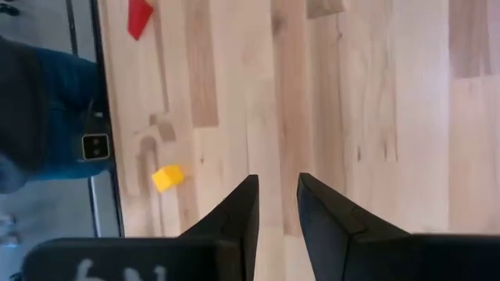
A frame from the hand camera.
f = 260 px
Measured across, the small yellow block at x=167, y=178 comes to 2.9 centimeters.
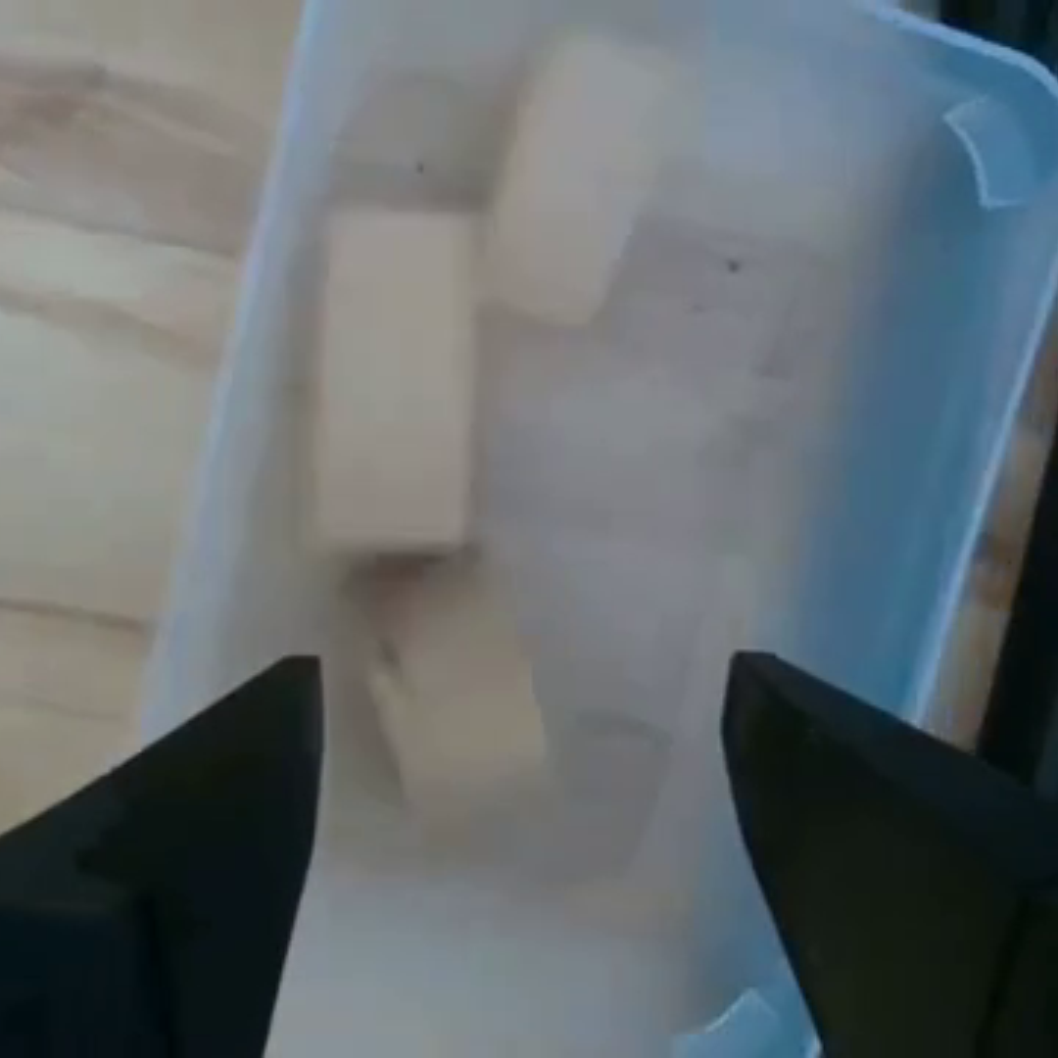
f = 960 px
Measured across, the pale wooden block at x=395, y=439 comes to 2.7 centimeters.
